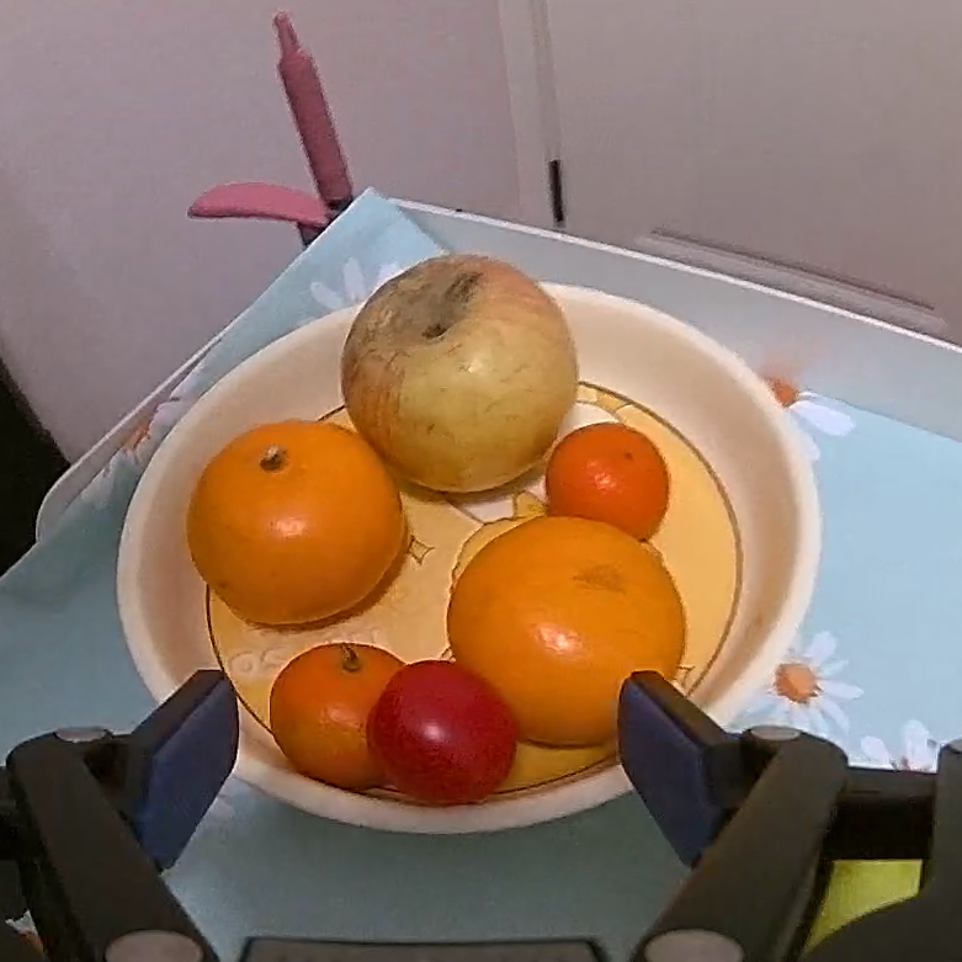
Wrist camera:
Operator: Tell me how wide the small red tomato at pixel column 439, row 728 is.
Robot: 32 millimeters
Operator: I want the one farther from the camera, the white bowl or the small red tomato at pixel column 439, row 728.
Robot: The white bowl
